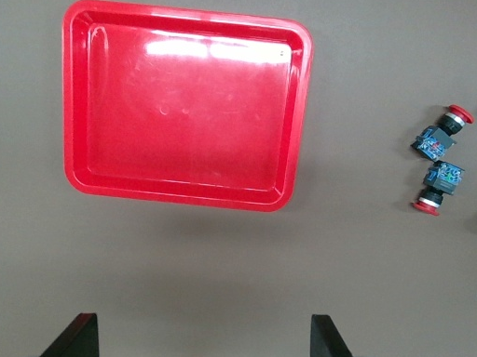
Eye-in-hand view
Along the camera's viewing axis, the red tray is 470 mm out.
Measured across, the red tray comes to 332 mm.
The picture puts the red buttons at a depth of 500 mm.
